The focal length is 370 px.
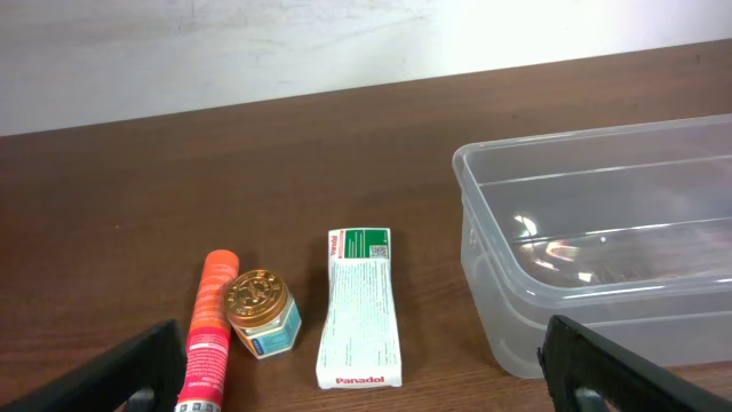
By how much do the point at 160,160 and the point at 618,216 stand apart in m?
0.511

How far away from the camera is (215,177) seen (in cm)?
43.5

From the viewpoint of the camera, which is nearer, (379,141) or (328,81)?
(379,141)

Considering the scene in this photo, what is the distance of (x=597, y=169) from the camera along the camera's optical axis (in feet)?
0.936

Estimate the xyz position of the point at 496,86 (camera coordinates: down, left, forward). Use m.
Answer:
(-0.182, -0.195, 0.559)

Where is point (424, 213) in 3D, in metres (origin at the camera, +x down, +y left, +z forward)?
(0.006, -0.055, 0.356)

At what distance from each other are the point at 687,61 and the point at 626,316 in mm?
600

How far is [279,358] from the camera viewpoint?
25.5cm

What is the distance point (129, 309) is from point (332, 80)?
0.426 m

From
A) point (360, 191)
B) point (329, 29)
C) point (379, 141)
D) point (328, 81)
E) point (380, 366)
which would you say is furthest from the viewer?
point (328, 81)

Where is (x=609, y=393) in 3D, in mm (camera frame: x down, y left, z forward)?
(36, -46, 71)

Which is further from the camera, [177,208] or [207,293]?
[177,208]

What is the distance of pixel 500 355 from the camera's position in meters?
0.239

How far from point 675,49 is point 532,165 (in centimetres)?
55.4

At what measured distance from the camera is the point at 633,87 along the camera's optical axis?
1.708ft

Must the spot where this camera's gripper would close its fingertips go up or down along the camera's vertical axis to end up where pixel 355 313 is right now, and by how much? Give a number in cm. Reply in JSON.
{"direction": "down", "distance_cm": 3.6}

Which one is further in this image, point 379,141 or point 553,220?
point 379,141

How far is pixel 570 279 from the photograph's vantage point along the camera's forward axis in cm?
28.2

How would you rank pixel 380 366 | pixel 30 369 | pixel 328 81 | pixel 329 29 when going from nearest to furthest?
pixel 380 366
pixel 30 369
pixel 329 29
pixel 328 81

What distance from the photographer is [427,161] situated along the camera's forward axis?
42.0 cm

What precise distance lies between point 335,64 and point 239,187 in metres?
0.268

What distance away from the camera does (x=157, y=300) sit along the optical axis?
30.3 centimetres

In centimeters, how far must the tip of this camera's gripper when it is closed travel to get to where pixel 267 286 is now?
16.1

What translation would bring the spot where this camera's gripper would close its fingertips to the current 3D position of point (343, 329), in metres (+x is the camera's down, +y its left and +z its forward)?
(0.044, 0.014, 0.141)

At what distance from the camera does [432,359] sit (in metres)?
0.245

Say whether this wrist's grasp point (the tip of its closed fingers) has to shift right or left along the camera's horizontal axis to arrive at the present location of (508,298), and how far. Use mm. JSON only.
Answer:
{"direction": "right", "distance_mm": 75}

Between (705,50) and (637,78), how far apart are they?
0.168 metres
